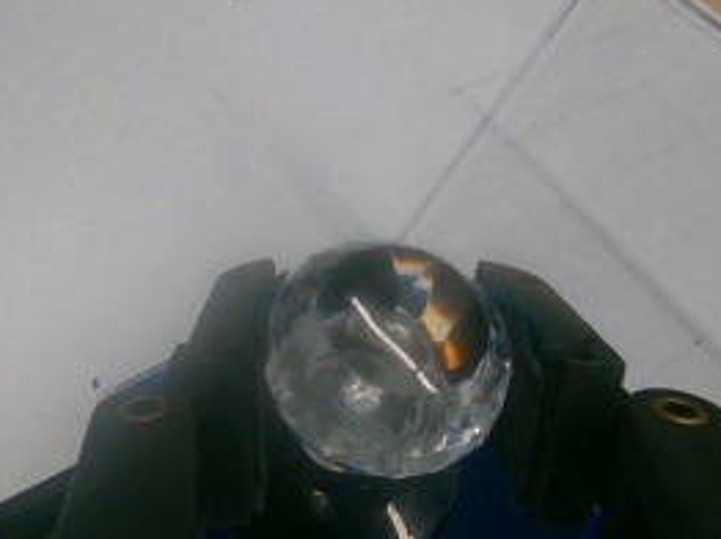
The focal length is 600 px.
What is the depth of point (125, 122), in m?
0.197
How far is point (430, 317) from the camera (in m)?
0.089
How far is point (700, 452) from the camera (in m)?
0.063
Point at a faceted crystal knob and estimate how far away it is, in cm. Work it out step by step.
Pixel: (389, 356)
Edge pixels: (388, 246), (388, 477)
Size in pixels = 477 - 246 = 231 px
Actual size ~ 3.5 cm
Distance = focal length * actual size / size in pixels = 600 * 3.5 / 231 = 9.1 cm
